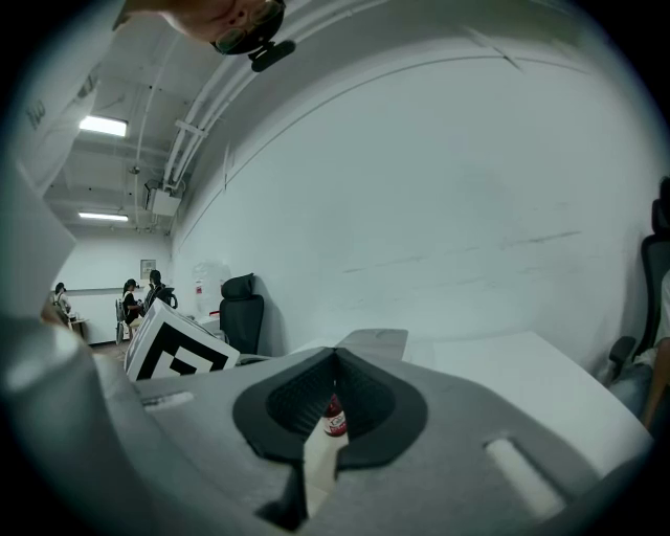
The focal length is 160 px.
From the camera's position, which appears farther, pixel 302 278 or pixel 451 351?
pixel 302 278

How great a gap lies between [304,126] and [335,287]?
1.045 m

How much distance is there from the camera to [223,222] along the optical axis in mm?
1302

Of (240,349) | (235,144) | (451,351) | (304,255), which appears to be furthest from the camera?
(235,144)

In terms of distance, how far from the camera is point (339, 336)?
2.291 ft

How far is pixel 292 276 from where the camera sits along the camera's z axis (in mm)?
840

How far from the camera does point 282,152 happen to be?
904 millimetres

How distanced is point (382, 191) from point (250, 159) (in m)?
1.219

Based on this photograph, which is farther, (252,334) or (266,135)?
(266,135)

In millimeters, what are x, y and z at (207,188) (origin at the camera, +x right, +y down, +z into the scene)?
(-1752, -1080, 1670)

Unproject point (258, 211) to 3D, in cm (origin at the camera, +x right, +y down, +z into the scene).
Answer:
(-54.7, -39.2, 100.4)

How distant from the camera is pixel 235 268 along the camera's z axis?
116.8 centimetres

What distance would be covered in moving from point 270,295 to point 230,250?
65.1cm

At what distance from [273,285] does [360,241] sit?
593mm

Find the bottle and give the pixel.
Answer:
(334, 419)

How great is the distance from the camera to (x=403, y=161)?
0.552 meters

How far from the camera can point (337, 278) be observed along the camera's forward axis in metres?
0.705

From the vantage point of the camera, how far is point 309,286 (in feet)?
2.569
